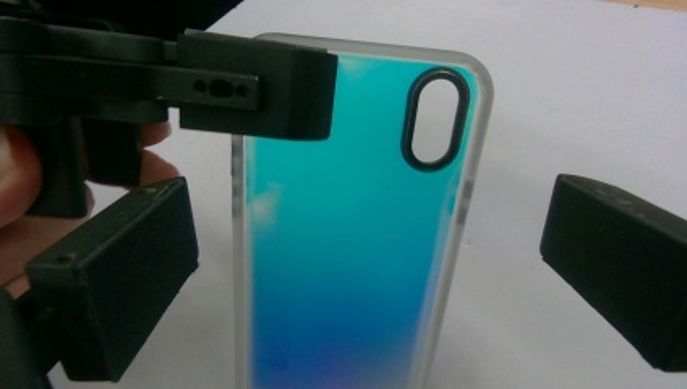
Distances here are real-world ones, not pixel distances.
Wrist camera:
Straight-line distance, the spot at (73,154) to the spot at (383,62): 8.0 cm.
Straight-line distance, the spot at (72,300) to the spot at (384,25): 35.0 cm.
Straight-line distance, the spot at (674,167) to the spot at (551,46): 13.1 cm.
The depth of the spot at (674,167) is 20.3 cm.
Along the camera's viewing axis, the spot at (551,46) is 27.9 cm out.
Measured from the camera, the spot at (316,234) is 9.9 cm away.
